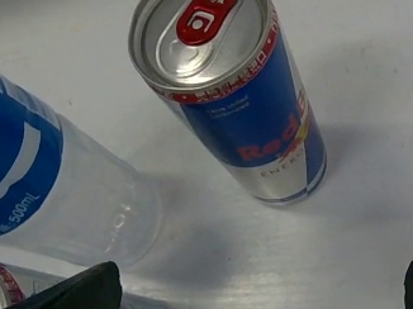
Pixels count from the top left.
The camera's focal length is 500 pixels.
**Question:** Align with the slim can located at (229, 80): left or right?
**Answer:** That's left.

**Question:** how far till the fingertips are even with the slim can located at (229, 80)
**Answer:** Close to 0.056 m.

